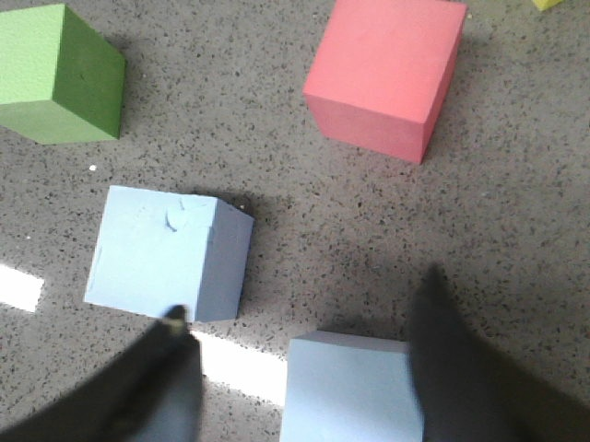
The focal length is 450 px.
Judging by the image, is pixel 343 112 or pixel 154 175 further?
pixel 154 175

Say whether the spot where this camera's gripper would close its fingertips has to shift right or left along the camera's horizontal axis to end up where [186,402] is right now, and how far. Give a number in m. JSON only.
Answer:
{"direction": "left", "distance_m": 0.027}

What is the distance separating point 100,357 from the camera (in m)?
0.280

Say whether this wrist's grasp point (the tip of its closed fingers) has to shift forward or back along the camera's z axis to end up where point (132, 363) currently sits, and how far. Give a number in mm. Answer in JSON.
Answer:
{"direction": "back", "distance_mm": 31}

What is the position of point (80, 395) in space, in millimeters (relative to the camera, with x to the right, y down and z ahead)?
(-35, 31, 76)

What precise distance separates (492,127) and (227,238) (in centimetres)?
16.0

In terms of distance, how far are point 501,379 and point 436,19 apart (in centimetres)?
18.2

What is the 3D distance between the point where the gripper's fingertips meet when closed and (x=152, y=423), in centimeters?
4.3

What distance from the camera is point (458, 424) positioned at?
3.36 inches

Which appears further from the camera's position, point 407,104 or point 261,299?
point 261,299

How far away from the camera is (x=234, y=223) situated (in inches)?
9.70

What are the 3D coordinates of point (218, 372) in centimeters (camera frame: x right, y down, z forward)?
(-4.3, 9.3, 26.2)

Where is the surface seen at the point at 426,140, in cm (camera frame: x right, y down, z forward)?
(7.1, -3.7, 24.1)

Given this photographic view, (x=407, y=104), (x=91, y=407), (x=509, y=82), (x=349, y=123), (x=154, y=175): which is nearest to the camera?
(x=91, y=407)

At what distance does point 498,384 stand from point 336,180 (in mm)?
200

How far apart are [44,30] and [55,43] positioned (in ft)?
0.040

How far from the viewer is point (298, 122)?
28.2 cm

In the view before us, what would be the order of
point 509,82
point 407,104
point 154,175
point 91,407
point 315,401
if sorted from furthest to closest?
point 154,175, point 509,82, point 407,104, point 315,401, point 91,407

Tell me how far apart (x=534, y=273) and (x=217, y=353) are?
0.178 metres

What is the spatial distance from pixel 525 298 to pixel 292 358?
0.128 m

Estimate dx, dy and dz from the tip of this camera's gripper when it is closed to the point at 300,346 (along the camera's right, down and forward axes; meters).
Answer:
(0.001, 0.026, 0.076)

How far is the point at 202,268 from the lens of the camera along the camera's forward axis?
0.214 m

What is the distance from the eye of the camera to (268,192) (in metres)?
0.278

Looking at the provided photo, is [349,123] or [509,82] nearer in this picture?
[349,123]

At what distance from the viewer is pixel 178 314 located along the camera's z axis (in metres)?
0.106

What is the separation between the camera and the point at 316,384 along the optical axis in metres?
0.186

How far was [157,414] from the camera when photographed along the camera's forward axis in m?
0.088
